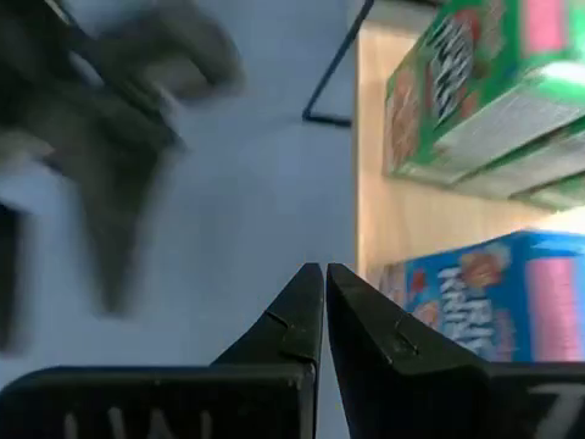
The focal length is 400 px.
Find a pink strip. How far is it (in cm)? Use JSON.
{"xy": [549, 272], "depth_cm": 12.4}
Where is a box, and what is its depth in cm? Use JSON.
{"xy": [503, 73], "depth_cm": 15.3}
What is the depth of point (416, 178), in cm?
25.0
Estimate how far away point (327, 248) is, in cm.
39.3
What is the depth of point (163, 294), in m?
0.348
